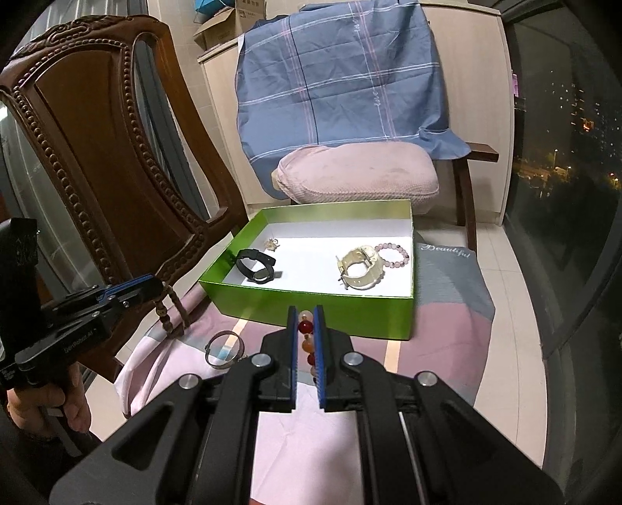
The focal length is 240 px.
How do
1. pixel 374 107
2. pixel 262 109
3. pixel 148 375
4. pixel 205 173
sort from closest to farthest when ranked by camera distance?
pixel 148 375 < pixel 205 173 < pixel 374 107 < pixel 262 109

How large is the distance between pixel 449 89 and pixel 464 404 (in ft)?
3.65

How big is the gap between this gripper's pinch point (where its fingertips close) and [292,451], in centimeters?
15.9

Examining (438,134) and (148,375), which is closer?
(148,375)

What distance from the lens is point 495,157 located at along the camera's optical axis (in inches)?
24.38

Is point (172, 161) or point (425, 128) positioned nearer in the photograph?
point (425, 128)

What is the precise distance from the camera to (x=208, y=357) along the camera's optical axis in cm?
28.3

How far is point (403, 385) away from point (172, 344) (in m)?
0.35

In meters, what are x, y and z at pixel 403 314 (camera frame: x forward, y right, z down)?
(0.216, 0.094, 0.061)

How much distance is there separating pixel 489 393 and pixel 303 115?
124.8cm

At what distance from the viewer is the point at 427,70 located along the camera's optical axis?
0.64 metres

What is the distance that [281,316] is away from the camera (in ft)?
0.94

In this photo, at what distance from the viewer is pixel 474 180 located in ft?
2.96

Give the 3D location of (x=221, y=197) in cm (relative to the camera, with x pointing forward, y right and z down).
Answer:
(43.1, -16.6, -10.7)

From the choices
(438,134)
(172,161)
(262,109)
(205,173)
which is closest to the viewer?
(205,173)

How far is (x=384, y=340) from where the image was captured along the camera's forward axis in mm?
251

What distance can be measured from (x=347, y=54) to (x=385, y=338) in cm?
104.7

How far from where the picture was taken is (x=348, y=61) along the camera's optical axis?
2.472ft

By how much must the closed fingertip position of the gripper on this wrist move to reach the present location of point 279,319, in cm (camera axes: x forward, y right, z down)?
(16.2, -3.6, 4.7)

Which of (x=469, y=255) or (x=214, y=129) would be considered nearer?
(x=469, y=255)

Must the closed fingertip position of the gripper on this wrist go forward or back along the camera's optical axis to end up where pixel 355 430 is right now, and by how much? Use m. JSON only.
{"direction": "forward", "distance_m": 0.046}

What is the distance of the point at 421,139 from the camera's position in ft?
2.61

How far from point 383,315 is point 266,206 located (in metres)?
1.36

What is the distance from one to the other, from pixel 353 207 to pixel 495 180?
98.2cm

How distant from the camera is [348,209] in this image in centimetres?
39.0

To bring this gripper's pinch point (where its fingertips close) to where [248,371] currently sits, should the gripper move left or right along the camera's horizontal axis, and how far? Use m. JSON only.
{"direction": "left", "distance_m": 0.020}

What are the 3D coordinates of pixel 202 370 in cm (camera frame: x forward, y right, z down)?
(26.6, -13.8, 15.5)
